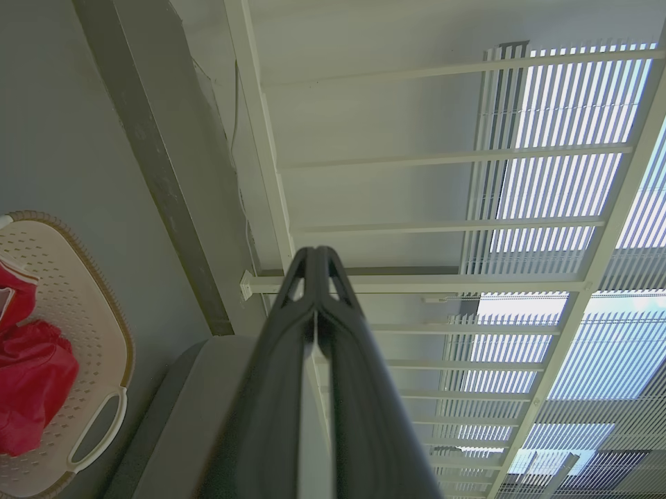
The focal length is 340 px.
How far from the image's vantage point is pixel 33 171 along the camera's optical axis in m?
0.442

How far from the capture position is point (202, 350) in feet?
2.378

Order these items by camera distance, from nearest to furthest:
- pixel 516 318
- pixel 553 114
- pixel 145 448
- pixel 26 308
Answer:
pixel 26 308
pixel 145 448
pixel 553 114
pixel 516 318

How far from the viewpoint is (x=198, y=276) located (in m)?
0.861

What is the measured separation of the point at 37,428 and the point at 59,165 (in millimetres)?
379

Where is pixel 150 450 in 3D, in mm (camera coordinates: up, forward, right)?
(-349, 560, -314)

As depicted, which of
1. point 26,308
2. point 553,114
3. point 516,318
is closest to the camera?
point 26,308

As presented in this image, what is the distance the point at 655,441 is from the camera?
5.361ft

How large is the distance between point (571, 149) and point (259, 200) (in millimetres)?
836

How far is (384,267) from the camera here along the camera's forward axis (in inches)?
47.55

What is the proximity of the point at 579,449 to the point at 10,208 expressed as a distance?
2.317m

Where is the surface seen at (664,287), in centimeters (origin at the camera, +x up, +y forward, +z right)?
(-12.7, 118.1, 111.1)

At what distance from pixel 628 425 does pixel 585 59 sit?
1647 millimetres

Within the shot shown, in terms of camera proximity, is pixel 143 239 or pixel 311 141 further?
pixel 311 141

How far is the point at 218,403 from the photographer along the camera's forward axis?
61.7cm

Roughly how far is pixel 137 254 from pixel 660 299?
161.1 centimetres

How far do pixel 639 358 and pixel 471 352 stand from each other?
0.683m

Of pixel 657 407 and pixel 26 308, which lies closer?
pixel 26 308

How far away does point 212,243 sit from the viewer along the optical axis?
33.98 inches

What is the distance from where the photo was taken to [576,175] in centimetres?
84.8

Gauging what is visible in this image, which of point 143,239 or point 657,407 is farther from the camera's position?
point 657,407

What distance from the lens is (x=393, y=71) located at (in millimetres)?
683

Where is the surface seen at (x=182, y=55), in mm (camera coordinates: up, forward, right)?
(447, 725, -344)
